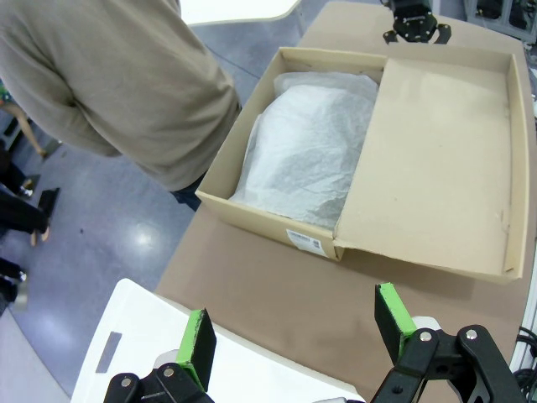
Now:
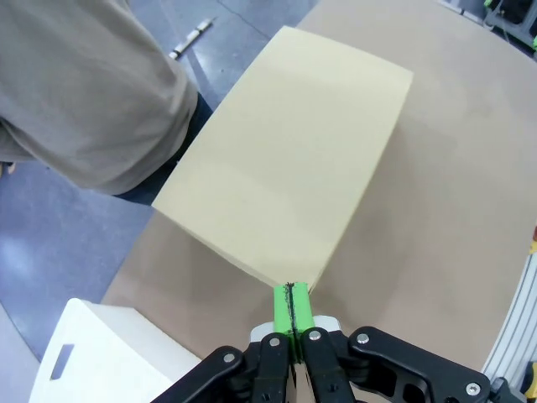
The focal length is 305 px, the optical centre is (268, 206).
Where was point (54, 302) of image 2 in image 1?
hidden
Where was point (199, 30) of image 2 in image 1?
hidden
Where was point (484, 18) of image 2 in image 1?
[466, 21]
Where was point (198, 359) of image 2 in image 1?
[245, 340]
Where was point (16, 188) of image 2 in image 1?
[51, 253]
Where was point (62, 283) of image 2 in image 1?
hidden
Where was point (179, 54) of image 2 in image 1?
hidden
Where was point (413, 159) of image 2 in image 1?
hidden
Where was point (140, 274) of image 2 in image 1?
[184, 272]
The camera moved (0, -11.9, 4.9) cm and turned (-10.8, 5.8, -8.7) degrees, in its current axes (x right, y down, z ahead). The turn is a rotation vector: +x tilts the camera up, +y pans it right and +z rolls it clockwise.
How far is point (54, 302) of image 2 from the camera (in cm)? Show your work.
In image 1: hidden, so can't triangulate
Depth: about 145.4 cm
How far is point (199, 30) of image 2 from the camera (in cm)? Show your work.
In image 1: hidden, so can't triangulate
Depth: about 175.4 cm
